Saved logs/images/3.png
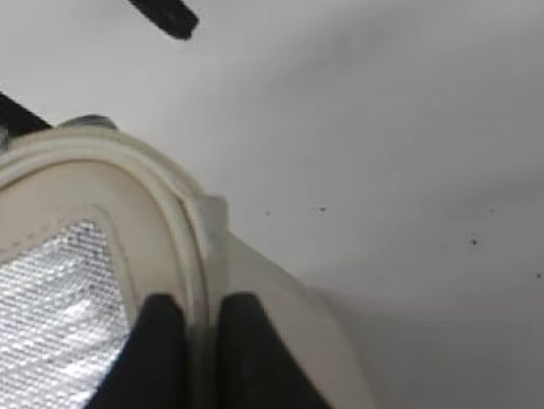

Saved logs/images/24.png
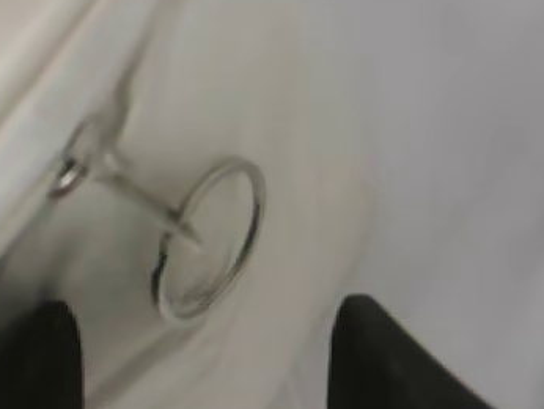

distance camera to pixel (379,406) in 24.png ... 9.4 cm
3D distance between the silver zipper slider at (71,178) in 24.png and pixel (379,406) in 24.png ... 4.9 cm
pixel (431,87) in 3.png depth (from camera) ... 28.3 cm
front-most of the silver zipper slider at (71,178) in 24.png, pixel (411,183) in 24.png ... The silver zipper slider at (71,178) in 24.png
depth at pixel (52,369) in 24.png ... 9.9 cm
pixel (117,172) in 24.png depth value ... 11.1 cm
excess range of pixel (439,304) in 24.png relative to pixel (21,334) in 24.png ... 9.9 cm
